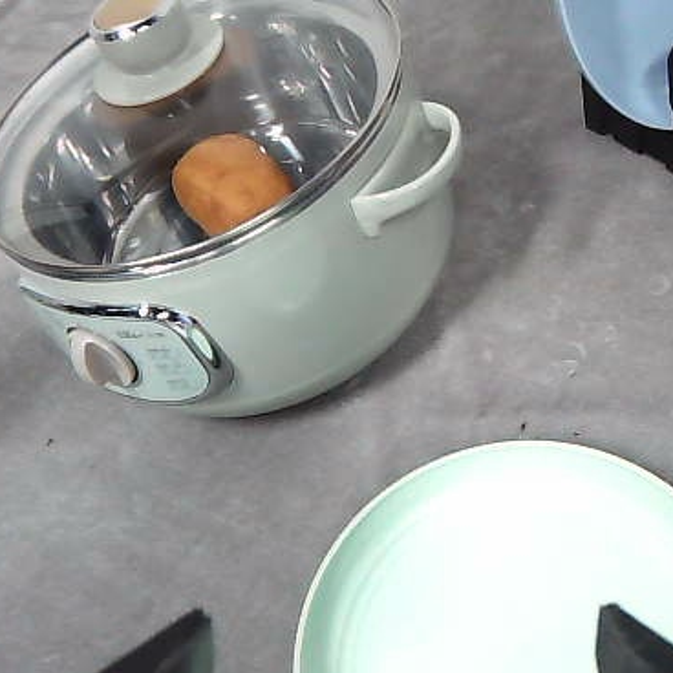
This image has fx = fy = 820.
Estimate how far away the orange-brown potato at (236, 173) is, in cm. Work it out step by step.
Real size ≈ 5.9 cm
Opposite edges: (183, 207), (267, 155)
Size in the image = sqrt((267 - 183)^2 + (207 - 155)^2) = 99 px
Distance from the camera = focal length * real size / size in the image = 820 * 5.9 / 99 = 48.9 cm
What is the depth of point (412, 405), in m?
0.470
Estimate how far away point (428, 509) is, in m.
0.413
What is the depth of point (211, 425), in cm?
50.0
